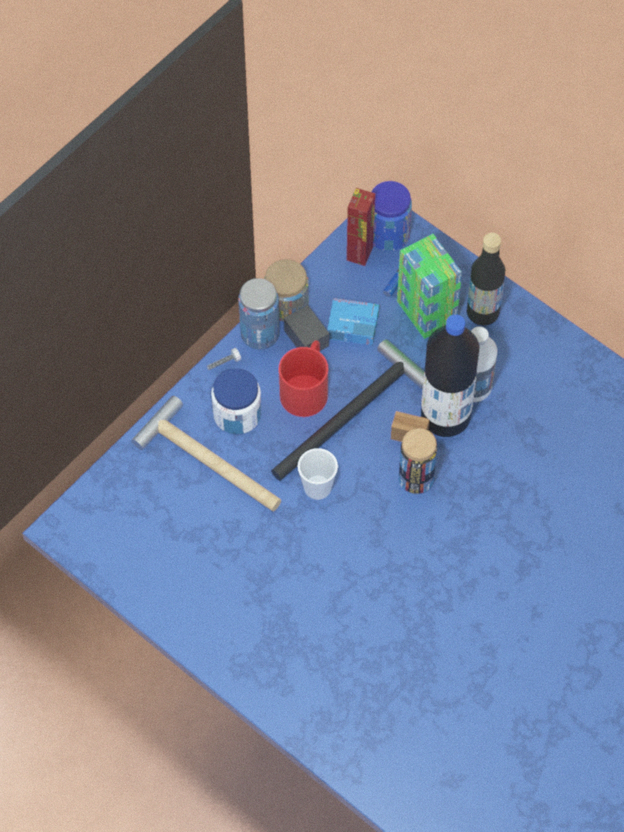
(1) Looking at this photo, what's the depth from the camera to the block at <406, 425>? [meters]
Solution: Roughly 3.63 m from the viewpoint.
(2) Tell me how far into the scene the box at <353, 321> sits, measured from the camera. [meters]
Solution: 3.75 m.
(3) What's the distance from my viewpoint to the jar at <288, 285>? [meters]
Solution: 3.71 m from the camera.
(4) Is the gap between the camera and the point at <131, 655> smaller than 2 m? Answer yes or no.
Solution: no
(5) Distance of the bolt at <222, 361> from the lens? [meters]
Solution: That's 3.73 m.
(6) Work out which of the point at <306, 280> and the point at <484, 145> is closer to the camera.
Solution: The point at <306, 280>.
